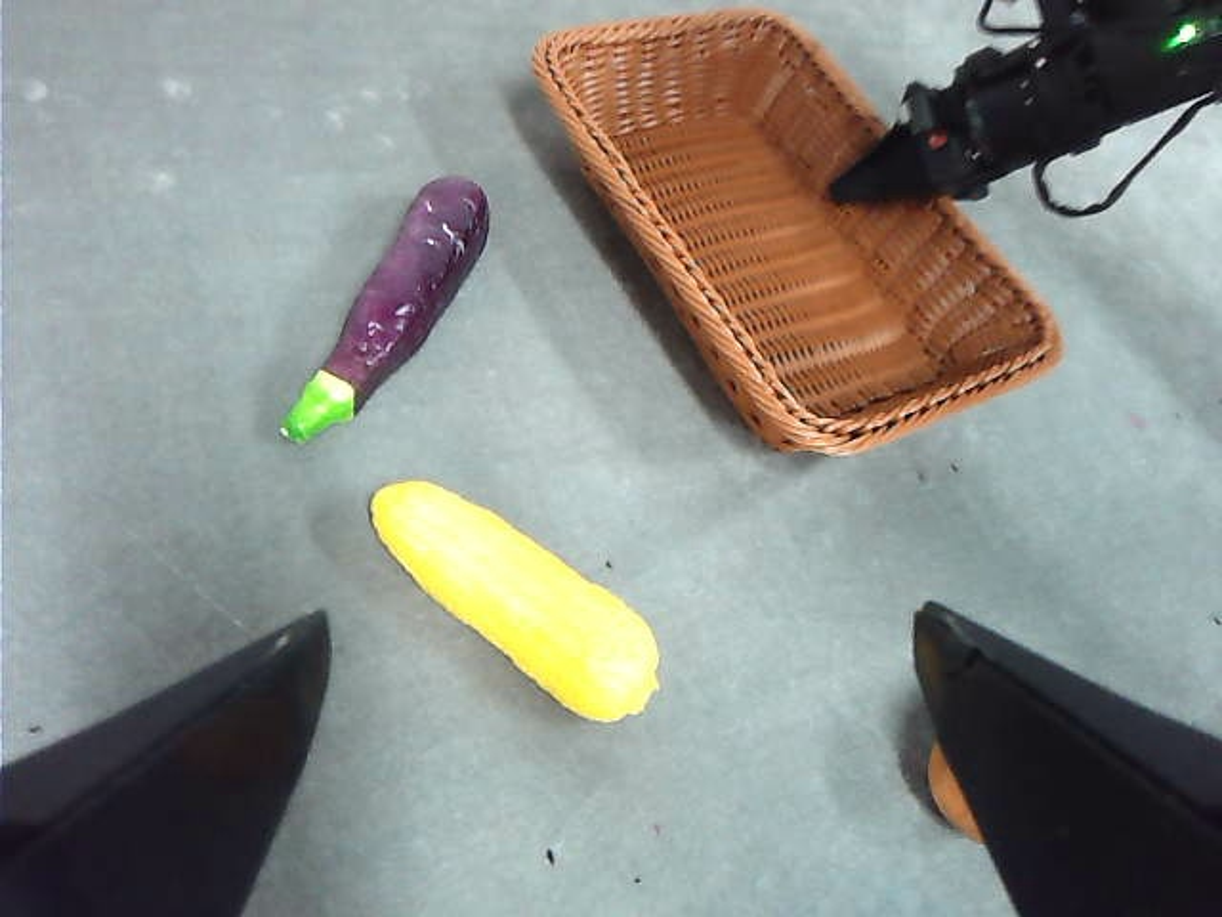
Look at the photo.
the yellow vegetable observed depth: 328 millimetres.
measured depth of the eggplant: 393 millimetres.
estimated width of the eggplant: 35 millimetres.
